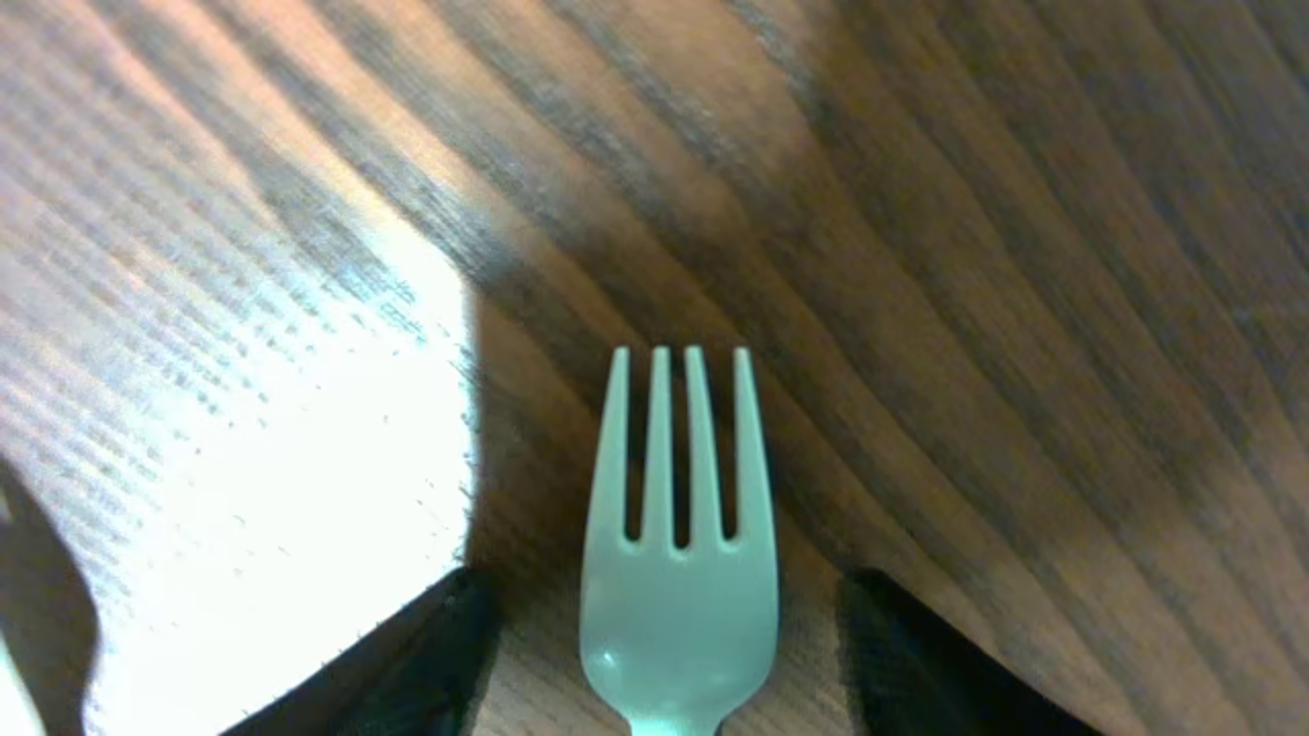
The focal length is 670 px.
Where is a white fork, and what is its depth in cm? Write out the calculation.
Position in the image: (680, 604)
Edges: (585, 541), (774, 541)
Size in the image = 774 - 585 = 189 px
Real size ≈ 2.4 cm
Distance = focal length × real size / size in the image = 670 × 2.4 / 189 = 8.5 cm
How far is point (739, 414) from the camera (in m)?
0.09
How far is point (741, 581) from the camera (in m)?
0.09
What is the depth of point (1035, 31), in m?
0.08
